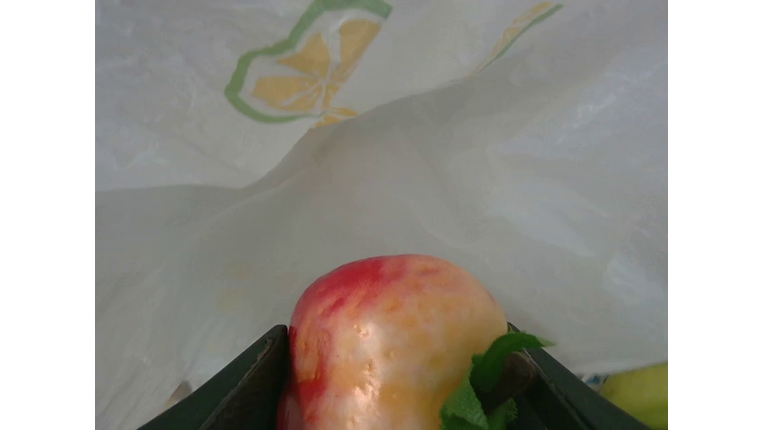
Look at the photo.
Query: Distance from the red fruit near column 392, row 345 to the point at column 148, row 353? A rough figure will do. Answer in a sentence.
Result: The distance separating the point at column 148, row 353 and the red fruit near column 392, row 345 is roughly 19 cm.
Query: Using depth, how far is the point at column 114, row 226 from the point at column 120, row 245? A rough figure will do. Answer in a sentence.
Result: The vector from the point at column 114, row 226 to the point at column 120, row 245 has a length of 2 cm.
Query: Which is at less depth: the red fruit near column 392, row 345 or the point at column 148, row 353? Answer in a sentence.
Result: Between the point at column 148, row 353 and the red fruit near column 392, row 345, the nearer to the camera turns out to be the red fruit near column 392, row 345.
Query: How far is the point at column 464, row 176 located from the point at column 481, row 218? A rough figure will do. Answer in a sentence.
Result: A string stretched from the point at column 464, row 176 to the point at column 481, row 218 would measure 4 cm.
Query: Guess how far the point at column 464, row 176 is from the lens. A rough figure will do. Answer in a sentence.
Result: The image puts the point at column 464, row 176 at a depth of 27 cm.
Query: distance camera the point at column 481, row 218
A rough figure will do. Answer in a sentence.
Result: The point at column 481, row 218 is at a depth of 25 cm.
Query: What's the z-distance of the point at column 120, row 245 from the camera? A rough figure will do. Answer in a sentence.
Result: Relative to the camera, the point at column 120, row 245 sits at a depth of 23 cm.
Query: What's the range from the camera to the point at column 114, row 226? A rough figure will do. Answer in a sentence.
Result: The camera sees the point at column 114, row 226 at a depth of 24 cm.
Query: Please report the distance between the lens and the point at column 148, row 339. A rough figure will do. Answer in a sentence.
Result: In camera coordinates, the point at column 148, row 339 has a depth of 20 cm.
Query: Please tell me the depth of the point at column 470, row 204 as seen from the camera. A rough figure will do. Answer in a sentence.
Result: From the viewpoint of this photo, the point at column 470, row 204 is 25 cm away.
